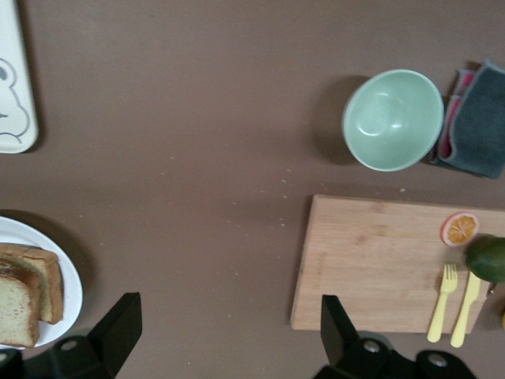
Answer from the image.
fingertips to the white plate at (14, 232) along approach axis (m): 0.248
fingertips to the orange slice at (460, 228) along approach axis (m): 0.292
fingertips to the wooden cutting board at (375, 253) along approach axis (m): 0.299
fingertips to the avocado at (484, 252) along approach axis (m): 0.266
